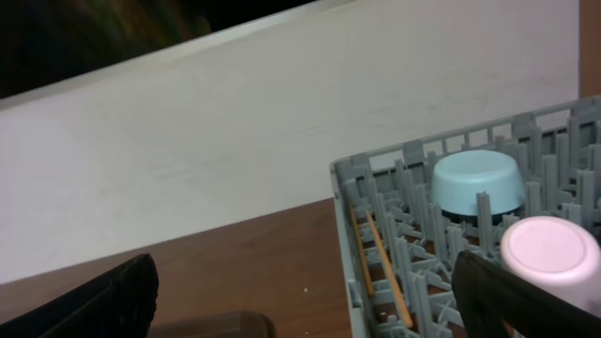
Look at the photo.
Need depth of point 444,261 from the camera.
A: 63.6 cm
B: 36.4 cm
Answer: B: 36.4 cm
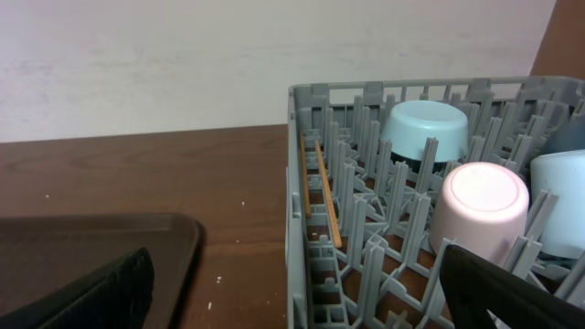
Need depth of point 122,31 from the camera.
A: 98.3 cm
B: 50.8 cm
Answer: B: 50.8 cm
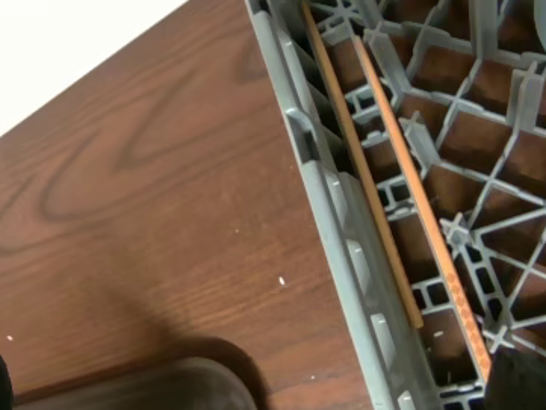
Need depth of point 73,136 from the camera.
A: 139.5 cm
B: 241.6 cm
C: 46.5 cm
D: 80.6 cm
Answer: C: 46.5 cm
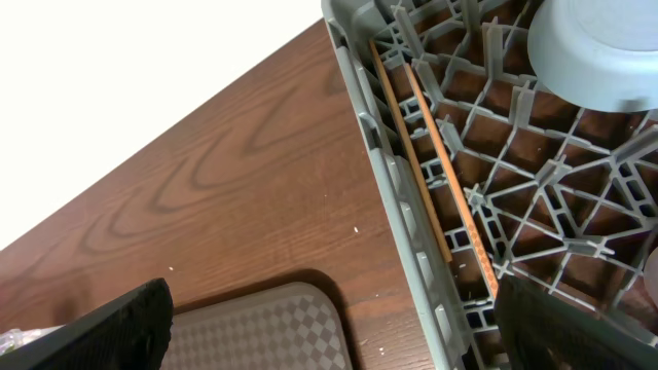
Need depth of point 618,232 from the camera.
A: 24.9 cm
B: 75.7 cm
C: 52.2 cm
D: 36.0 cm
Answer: A: 24.9 cm
